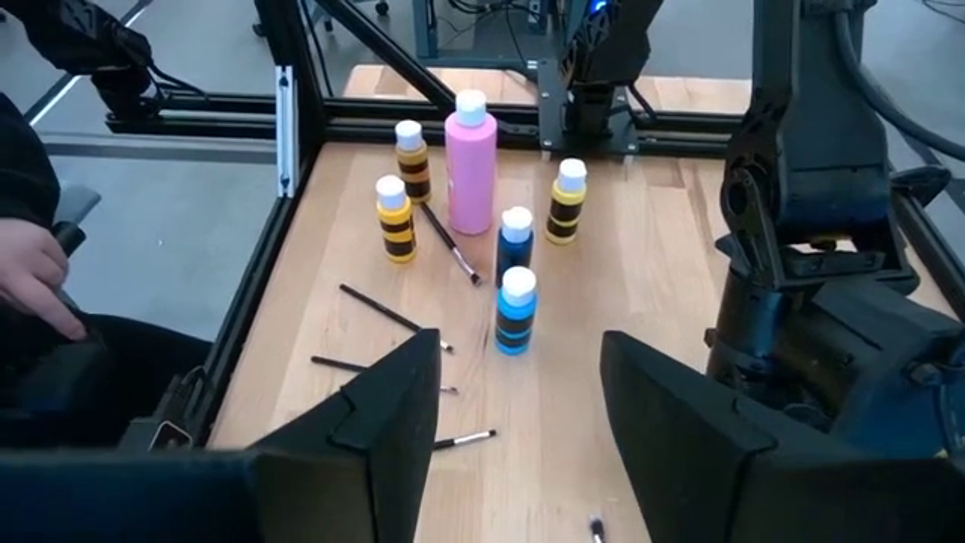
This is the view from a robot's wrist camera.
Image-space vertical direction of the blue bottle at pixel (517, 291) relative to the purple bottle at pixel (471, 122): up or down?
down
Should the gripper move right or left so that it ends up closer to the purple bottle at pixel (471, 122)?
left
